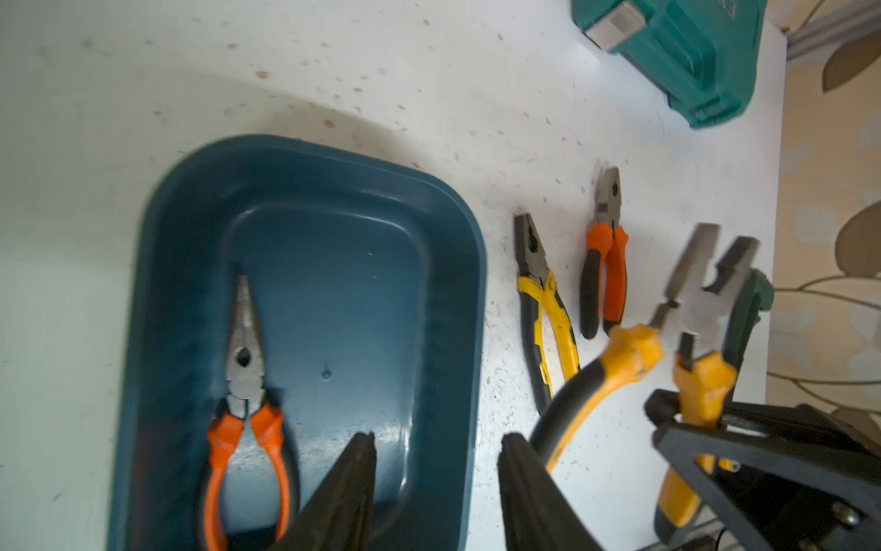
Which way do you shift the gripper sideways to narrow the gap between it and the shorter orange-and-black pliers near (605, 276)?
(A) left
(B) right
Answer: (B)
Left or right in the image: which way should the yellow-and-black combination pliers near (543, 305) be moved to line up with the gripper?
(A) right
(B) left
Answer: (B)
